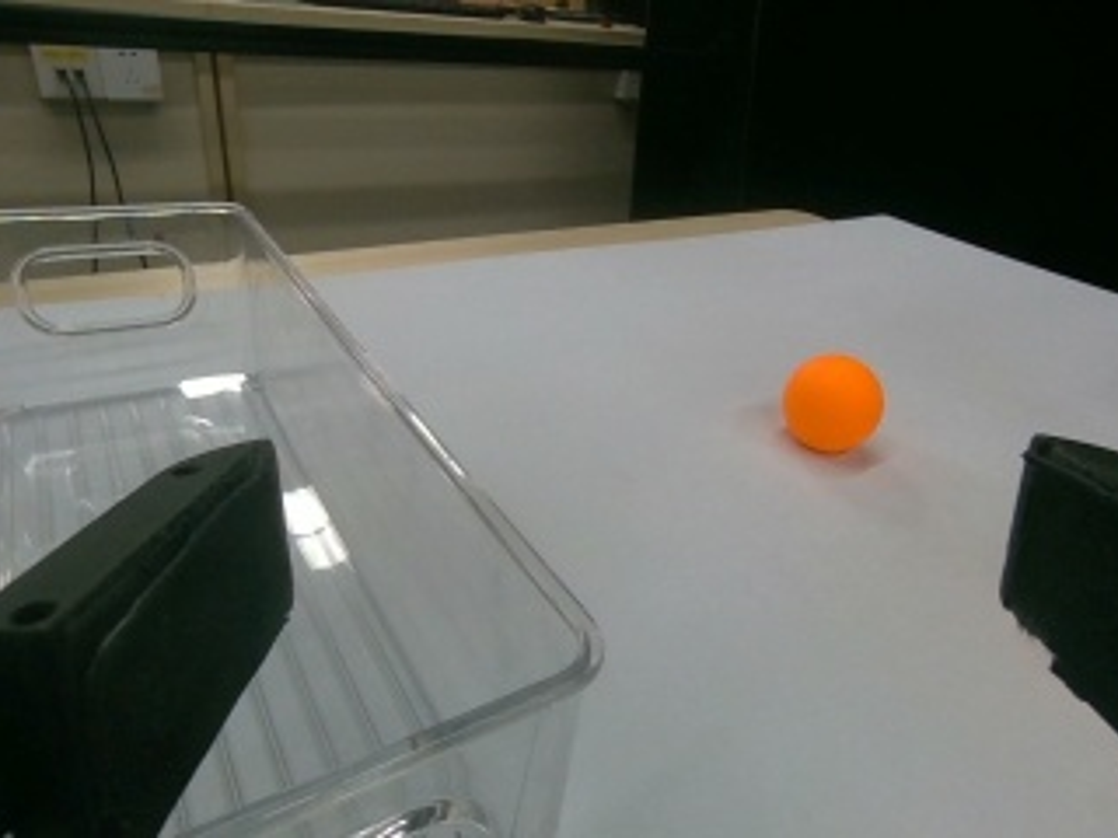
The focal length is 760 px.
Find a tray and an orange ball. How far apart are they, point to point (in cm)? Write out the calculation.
Tray: at (351, 605), depth ≈ 21.6 cm
Orange ball: at (833, 403), depth ≈ 29.8 cm
Gap in the image plane ≈ 17.6 cm
Depth gap = 29.8 - 21.6 = 8.2 cm
Straight-line distance = √(gap in the image plane² + depth gap²) = √(17.6² + 8.2²) = 19.4 cm
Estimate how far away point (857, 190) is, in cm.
123.7
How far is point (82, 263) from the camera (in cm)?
27.4
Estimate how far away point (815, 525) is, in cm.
27.0
